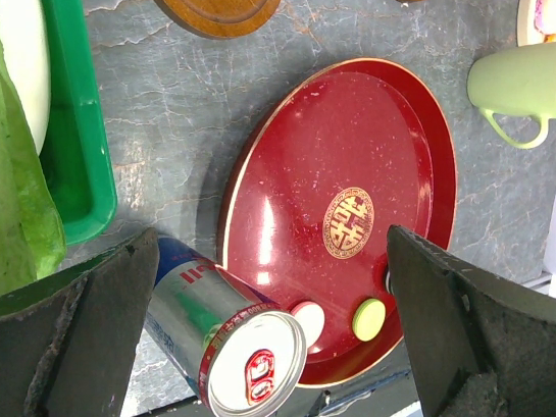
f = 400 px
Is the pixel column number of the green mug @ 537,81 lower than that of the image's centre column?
no
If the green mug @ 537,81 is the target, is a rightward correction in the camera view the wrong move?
no
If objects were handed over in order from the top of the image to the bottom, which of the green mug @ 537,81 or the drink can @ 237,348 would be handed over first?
the green mug
